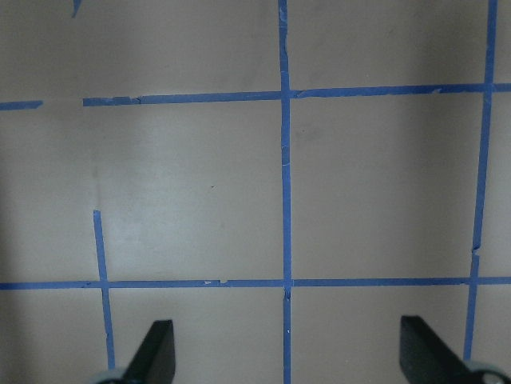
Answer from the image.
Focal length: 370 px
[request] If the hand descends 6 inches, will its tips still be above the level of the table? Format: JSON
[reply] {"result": true}
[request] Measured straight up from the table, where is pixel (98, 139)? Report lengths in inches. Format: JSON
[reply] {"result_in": 0.0}
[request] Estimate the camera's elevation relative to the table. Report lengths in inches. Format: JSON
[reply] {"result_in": 18.2}
